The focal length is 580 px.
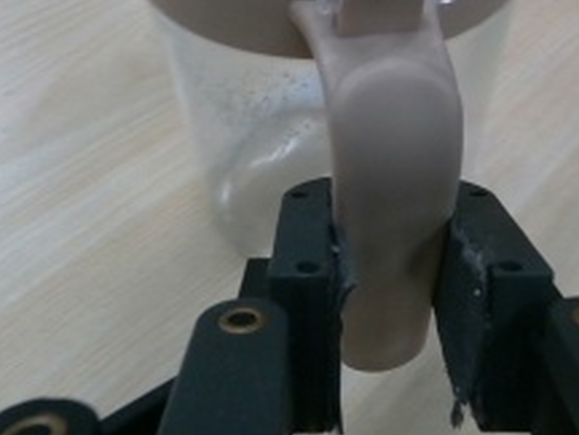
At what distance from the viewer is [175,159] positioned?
187 millimetres

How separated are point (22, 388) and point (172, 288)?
0.041 meters

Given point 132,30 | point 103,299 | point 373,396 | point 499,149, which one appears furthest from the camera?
point 132,30

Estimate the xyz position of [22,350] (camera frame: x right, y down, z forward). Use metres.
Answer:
(-0.066, 0.033, 0.152)

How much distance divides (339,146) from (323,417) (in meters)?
0.037

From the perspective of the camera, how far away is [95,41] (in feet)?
0.743

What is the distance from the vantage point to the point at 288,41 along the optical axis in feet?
0.305

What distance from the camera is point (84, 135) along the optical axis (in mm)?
196

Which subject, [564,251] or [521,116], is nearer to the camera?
[564,251]

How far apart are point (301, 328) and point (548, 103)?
15.3 cm

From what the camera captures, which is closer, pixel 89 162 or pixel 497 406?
pixel 497 406

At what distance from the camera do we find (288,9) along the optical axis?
0.089m

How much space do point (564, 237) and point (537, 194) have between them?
1.6cm

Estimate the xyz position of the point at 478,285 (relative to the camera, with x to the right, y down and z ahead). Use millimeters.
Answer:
(25, 9, 76)

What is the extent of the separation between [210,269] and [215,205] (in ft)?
0.065

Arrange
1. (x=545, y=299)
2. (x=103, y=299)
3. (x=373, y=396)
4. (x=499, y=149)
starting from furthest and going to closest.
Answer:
(x=499, y=149)
(x=103, y=299)
(x=373, y=396)
(x=545, y=299)

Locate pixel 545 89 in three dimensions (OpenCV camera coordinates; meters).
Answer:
(0.090, -0.045, 0.195)

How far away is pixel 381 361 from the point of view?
0.098m

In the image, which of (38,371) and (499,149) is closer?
(38,371)

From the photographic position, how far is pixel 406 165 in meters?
0.076

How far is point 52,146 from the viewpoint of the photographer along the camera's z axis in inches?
7.65

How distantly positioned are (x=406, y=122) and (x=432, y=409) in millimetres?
86

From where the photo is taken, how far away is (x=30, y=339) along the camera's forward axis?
154 millimetres
